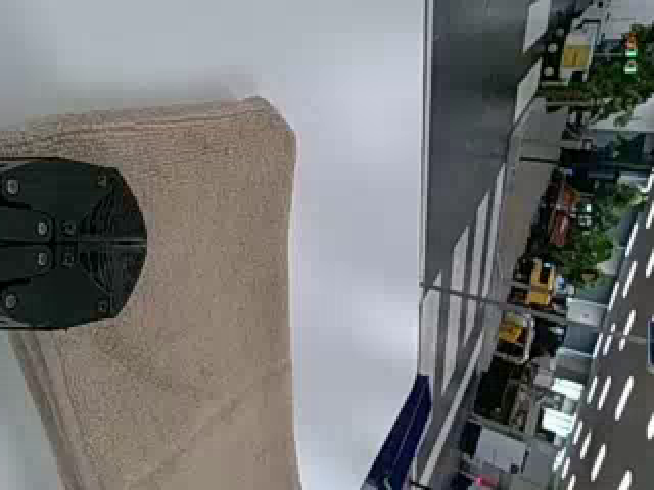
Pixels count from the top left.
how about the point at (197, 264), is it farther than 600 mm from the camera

nope

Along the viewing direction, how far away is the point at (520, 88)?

6166 mm

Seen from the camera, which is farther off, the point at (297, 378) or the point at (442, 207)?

the point at (442, 207)

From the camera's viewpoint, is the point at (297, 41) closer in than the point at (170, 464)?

nope

